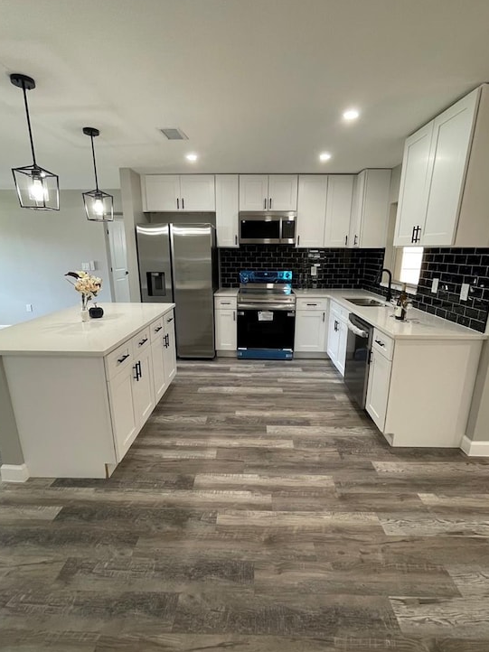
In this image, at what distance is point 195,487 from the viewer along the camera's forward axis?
77.0 inches

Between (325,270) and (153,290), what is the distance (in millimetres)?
2564

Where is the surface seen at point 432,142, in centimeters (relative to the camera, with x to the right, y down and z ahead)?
(142, -138, 228)

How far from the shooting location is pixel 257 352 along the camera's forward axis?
167 inches

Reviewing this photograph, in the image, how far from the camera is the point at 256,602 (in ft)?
4.26

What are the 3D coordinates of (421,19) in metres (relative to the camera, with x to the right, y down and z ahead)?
(0.76, -1.32, 1.32)

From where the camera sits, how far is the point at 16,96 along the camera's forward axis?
2.01 metres

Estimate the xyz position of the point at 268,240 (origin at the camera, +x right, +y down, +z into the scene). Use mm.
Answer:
(339, -1169, 4151)

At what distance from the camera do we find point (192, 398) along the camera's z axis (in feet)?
10.3

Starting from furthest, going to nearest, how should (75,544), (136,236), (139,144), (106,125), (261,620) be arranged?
1. (136,236)
2. (139,144)
3. (106,125)
4. (75,544)
5. (261,620)

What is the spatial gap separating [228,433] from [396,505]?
1.31m

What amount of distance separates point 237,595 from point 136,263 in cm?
373

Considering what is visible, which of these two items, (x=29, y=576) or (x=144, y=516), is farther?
(x=144, y=516)

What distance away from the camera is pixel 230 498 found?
1.86m

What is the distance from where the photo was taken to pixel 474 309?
224 cm

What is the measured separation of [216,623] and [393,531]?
1.04 meters

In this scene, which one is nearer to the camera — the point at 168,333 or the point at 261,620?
the point at 261,620

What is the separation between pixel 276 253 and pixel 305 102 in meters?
2.51

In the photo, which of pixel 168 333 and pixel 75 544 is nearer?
pixel 75 544

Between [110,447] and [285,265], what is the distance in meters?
3.46

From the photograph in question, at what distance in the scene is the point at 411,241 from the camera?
2563 mm

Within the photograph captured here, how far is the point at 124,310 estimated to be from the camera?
3.00 metres

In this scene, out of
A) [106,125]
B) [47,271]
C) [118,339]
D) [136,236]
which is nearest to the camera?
[118,339]
